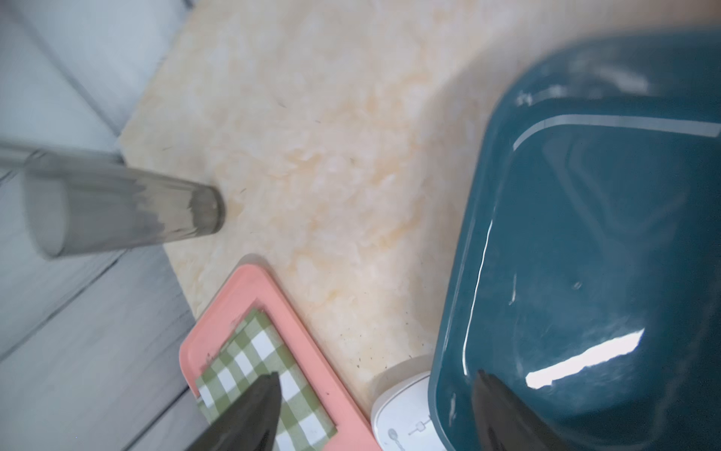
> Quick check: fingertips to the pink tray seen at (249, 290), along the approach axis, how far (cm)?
About 18 cm
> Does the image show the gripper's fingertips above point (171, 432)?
Yes
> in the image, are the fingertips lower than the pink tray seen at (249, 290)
Yes
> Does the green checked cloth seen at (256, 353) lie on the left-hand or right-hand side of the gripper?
Left
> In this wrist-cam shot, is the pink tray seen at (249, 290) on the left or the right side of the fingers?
Left
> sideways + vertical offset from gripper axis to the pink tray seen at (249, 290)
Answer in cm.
Left 14 cm, down 10 cm
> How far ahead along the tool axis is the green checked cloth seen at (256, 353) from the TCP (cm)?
About 13 cm
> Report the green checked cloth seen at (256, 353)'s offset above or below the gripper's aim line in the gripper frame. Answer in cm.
Down 15 cm
